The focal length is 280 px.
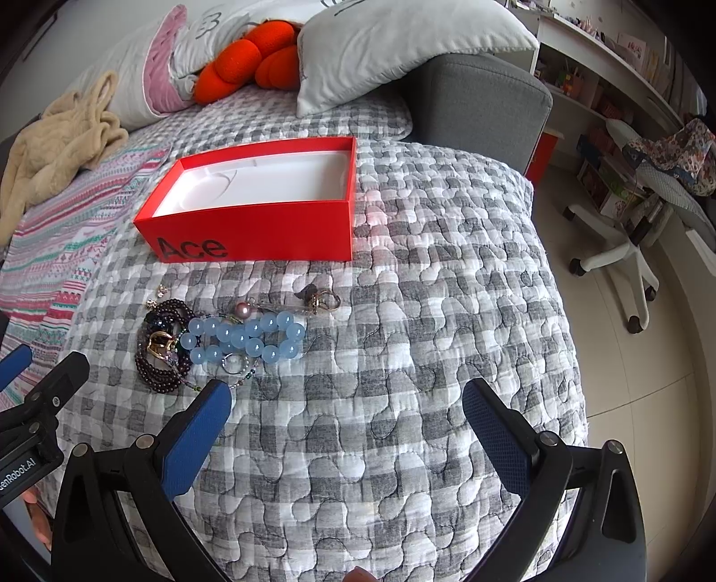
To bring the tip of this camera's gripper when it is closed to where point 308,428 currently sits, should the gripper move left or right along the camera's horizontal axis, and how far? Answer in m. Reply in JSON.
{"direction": "left", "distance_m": 0.025}

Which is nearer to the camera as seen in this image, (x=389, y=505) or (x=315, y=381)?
(x=389, y=505)

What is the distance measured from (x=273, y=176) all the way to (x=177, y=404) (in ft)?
0.633

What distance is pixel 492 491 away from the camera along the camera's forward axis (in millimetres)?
118

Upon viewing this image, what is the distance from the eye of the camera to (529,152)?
0.311 metres

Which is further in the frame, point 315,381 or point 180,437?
point 315,381

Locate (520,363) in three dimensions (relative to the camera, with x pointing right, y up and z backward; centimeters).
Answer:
(11.8, -4.2, -16.1)

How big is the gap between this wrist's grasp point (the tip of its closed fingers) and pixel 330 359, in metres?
0.039

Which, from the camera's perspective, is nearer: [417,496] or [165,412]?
[417,496]

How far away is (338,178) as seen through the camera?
197 mm

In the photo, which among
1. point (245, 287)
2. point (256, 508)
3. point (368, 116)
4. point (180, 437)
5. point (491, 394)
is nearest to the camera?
point (180, 437)

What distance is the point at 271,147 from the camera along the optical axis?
0.210 meters

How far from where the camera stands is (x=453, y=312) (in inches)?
7.15

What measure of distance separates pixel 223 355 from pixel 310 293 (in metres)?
0.075

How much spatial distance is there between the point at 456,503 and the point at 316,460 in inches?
3.35

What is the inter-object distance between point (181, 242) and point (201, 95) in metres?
0.654

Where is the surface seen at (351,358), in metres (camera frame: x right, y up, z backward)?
(0.001, -0.035, -0.166)

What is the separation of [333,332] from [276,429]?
0.071 meters

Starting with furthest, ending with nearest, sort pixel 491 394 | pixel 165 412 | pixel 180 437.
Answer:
pixel 165 412 > pixel 491 394 > pixel 180 437

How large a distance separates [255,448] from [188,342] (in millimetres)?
82

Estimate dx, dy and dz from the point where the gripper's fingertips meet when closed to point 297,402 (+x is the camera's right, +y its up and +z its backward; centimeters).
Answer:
(-3.2, -2.2, -2.3)

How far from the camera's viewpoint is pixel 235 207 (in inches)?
6.29

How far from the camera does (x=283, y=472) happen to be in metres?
0.130

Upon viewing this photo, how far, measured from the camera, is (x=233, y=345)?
158 millimetres

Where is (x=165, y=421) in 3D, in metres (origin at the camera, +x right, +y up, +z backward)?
(-0.124, -0.080, -0.142)

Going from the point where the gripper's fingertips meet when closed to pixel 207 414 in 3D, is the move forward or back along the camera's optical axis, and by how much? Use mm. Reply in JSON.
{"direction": "back", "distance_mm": 47}

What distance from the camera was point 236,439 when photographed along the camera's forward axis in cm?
13.9
